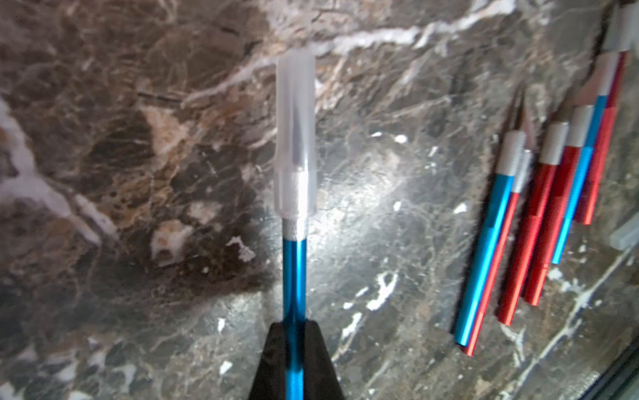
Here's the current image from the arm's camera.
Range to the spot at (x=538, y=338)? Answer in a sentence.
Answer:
The scene depth at the spot at (x=538, y=338) is 22 cm.
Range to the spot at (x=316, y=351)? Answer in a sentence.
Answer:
The scene depth at the spot at (x=316, y=351) is 8 cm.
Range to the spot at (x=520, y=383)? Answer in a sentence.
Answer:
The scene depth at the spot at (x=520, y=383) is 22 cm.
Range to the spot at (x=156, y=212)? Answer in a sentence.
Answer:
The scene depth at the spot at (x=156, y=212) is 9 cm.
